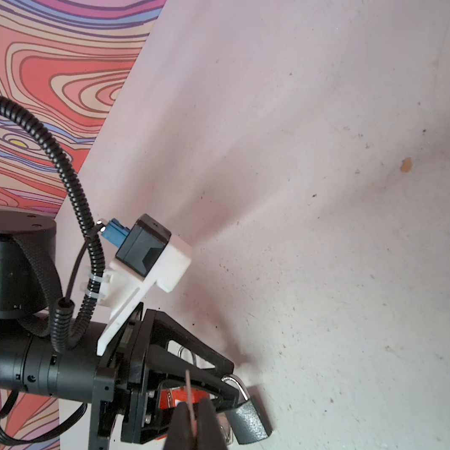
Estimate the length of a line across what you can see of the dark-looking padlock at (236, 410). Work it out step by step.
Real size ≈ 2.6 cm
Edge pixels: (226, 415), (254, 403)
Apparent size = √((254 − 226)² + (415 − 403)²) = 30 px
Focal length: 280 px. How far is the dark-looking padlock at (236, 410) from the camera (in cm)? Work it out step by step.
Distance = focal length × real size / apparent size = 280 × 2.6 / 30 = 24.3 cm
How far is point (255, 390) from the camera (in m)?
0.24
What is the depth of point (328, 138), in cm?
20.4
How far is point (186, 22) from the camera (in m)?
0.36
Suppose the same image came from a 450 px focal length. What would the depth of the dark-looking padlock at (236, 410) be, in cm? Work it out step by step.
Distance = focal length × real size / apparent size = 450 × 2.6 / 30 = 39.0 cm
